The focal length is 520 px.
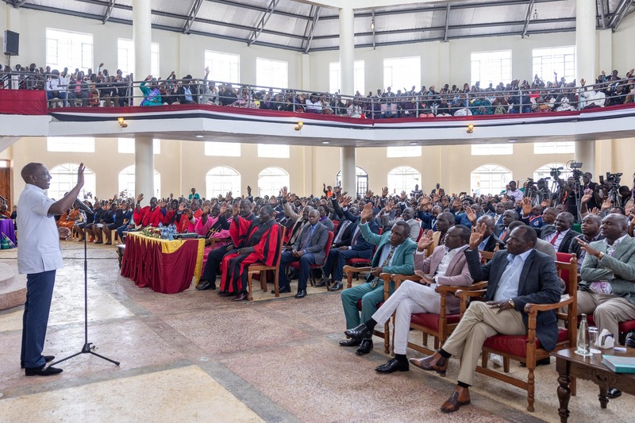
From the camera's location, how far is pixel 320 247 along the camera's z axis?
785cm

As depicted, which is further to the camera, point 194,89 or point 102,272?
point 194,89

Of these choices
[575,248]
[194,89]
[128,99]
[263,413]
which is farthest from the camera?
[194,89]

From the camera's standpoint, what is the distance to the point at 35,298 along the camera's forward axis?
14.3ft

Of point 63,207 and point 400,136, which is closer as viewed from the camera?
point 63,207

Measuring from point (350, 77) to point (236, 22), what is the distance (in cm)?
652

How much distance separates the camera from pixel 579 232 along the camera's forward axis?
6.49 meters

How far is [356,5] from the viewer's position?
60.3ft

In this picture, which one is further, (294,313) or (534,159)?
(534,159)

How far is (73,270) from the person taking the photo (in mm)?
10305

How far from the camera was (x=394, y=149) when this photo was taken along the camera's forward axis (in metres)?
23.2

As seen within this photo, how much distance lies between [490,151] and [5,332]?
2012 cm

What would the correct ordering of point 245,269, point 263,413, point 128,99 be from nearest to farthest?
point 263,413
point 245,269
point 128,99

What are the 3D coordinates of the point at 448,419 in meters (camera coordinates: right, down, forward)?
(0.89, 1.42, 3.53)

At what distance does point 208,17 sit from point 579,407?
68.4 feet

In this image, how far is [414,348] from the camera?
466cm

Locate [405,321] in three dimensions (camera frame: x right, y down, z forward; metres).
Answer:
(0.75, 0.94, 4.43)

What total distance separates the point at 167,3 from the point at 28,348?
18.6 metres

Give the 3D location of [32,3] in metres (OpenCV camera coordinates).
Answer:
(-10.10, -7.36, 18.31)

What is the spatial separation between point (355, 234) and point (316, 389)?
455 centimetres

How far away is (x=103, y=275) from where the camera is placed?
9562 mm

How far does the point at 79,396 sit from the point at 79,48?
18.8 meters

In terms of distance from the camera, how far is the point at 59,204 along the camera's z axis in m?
4.18
